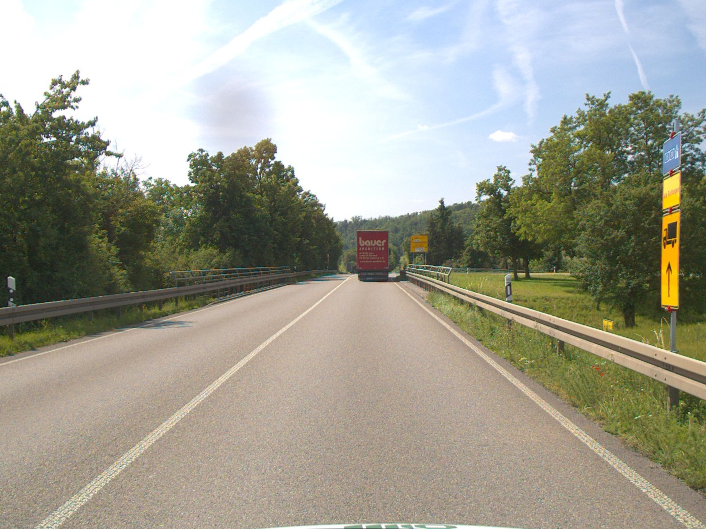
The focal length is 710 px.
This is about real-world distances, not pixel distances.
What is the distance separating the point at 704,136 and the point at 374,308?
4601cm

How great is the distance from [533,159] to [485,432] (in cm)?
6252

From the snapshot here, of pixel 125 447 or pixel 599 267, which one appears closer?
pixel 125 447

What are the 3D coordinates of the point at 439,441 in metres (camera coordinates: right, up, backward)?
(0.74, -1.45, -6.13)

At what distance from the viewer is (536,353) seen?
10696 millimetres

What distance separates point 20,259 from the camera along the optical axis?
61.2ft

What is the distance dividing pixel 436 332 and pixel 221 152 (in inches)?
1837

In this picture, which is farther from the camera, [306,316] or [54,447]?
[306,316]

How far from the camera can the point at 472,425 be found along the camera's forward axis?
6700mm

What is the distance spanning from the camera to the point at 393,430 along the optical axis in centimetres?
657

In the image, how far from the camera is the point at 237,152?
69500mm

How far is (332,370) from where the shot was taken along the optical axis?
401 inches

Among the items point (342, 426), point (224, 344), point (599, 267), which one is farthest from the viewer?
point (599, 267)

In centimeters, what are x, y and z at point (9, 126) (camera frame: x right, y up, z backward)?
(-920, 353, -1918)

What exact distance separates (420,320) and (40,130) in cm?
1136

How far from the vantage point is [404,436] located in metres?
6.39

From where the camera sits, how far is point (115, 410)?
7.47m

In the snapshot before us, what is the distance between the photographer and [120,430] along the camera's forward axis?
6.58 m

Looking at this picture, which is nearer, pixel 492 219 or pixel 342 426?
pixel 342 426

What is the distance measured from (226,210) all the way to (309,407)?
52631 millimetres

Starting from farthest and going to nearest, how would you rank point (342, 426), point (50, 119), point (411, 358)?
point (50, 119) → point (411, 358) → point (342, 426)

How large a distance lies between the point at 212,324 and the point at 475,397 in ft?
38.1

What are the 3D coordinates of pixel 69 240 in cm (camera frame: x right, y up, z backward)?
(-842, 68, -2132)
